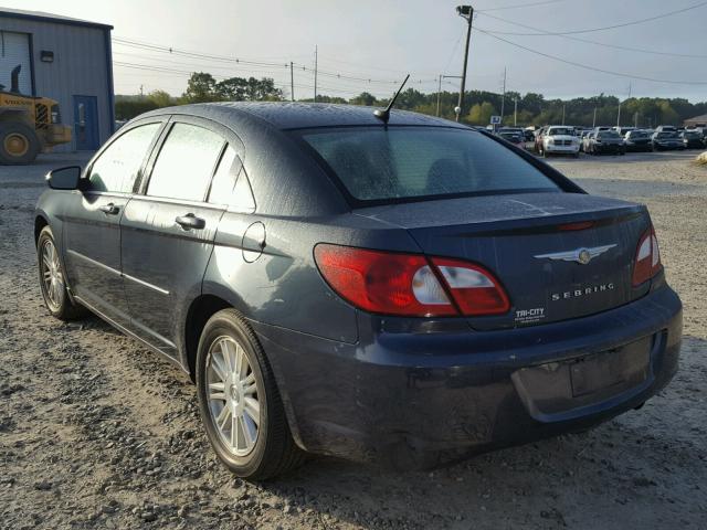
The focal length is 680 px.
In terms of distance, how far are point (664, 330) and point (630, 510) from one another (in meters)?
0.73

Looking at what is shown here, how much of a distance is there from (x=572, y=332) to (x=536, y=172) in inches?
49.3

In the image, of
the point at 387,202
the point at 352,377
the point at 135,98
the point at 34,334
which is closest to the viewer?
the point at 352,377

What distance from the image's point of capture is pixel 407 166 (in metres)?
3.07

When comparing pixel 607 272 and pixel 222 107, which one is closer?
pixel 607 272

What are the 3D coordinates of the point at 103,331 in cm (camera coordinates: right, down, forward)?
(-179, 48, 489)

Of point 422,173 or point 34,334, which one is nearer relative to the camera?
point 422,173

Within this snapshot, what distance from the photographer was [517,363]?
2.30 meters

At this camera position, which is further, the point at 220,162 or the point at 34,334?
the point at 34,334

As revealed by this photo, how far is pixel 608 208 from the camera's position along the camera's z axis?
108 inches

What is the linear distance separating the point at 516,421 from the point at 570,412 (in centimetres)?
25

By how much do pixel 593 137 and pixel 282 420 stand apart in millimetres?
42647

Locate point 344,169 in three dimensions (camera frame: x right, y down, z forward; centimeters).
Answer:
(-4, -40, 284)

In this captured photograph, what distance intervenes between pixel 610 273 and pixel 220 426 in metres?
1.77

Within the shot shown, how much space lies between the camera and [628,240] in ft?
8.93

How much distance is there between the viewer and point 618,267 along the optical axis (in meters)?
2.65

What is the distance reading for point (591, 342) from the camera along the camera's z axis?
2457 millimetres

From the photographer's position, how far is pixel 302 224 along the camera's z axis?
2.59m

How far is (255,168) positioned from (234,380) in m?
0.91

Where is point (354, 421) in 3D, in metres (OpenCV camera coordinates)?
(0.00, 0.54, 2.36)

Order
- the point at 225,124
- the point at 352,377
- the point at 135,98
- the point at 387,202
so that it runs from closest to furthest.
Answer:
the point at 352,377 → the point at 387,202 → the point at 225,124 → the point at 135,98

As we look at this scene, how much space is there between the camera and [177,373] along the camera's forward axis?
13.6ft

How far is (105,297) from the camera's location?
4.09 metres
